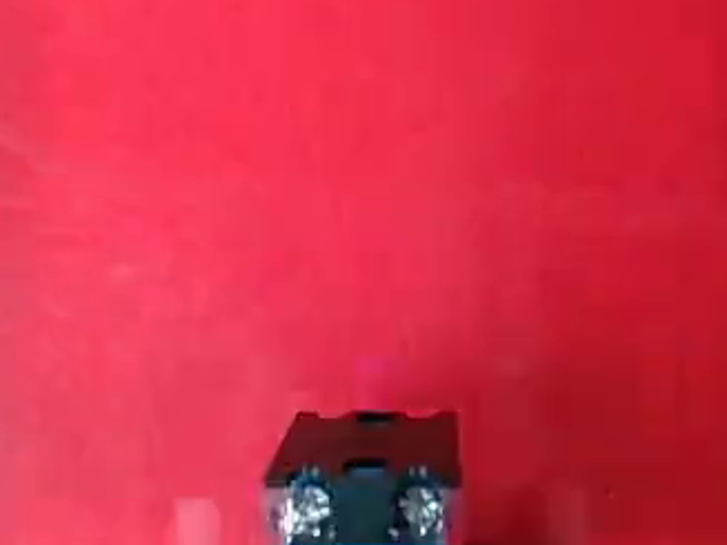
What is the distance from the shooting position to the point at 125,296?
0.591 ft

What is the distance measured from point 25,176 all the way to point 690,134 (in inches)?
5.46

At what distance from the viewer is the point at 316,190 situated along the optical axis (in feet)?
0.591

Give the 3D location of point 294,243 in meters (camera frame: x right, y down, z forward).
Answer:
(-0.014, -0.006, 0.179)

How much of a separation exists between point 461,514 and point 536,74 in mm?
97

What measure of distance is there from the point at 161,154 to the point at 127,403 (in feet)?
0.169

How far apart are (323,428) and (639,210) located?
8.2cm

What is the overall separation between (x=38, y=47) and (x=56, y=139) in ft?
0.065

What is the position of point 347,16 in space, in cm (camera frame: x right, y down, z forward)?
(-0.3, -5.4, 18.3)

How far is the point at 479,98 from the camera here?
0.591 ft

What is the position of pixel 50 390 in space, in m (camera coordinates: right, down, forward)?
(-0.063, 0.024, 0.179)

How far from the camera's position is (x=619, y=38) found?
0.180 meters

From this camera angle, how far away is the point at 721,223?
17.6 centimetres

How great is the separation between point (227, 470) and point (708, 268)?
0.107 metres

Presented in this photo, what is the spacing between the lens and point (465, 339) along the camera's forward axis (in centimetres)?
17.6

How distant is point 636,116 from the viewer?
7.02 inches

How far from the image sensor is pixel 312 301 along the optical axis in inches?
7.02

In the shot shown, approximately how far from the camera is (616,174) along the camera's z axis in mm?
177
